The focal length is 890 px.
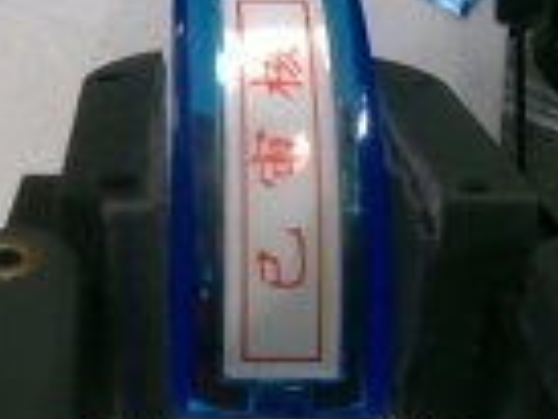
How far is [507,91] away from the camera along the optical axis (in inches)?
14.94

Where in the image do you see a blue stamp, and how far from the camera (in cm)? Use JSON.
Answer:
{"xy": [279, 217], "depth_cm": 9.8}

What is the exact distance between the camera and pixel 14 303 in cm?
7.2

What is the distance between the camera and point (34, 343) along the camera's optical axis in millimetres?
67

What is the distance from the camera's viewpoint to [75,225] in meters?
0.086

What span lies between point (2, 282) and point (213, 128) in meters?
0.034

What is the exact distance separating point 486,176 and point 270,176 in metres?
0.023

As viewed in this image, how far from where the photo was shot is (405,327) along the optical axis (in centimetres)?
9.4

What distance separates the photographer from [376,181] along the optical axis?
3.93 inches

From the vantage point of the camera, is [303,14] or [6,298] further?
[303,14]

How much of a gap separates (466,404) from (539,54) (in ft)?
2.618

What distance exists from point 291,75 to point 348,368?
34 mm

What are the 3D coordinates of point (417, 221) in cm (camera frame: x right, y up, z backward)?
(1.4, -0.1, -9.2)

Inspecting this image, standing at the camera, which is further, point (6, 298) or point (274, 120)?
point (274, 120)

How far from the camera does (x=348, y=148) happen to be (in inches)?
3.94

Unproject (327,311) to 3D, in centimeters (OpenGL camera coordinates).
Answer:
(0.5, -1.1, -9.8)

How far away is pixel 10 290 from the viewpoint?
73 millimetres
